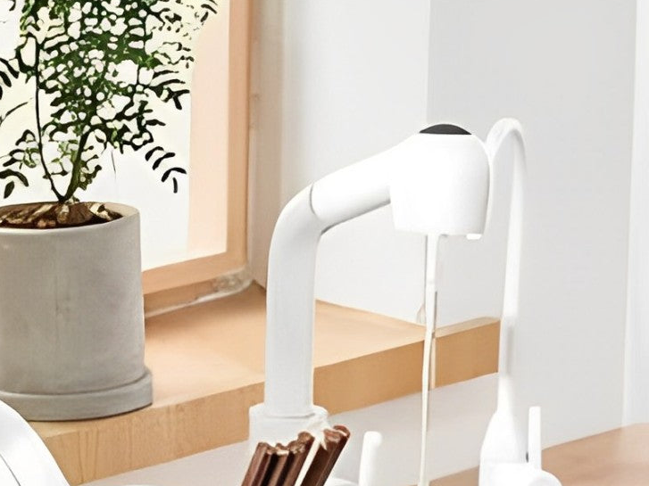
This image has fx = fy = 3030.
Relative to the camera, the gray ceramic plant pot sits at a depth of 7 feet.
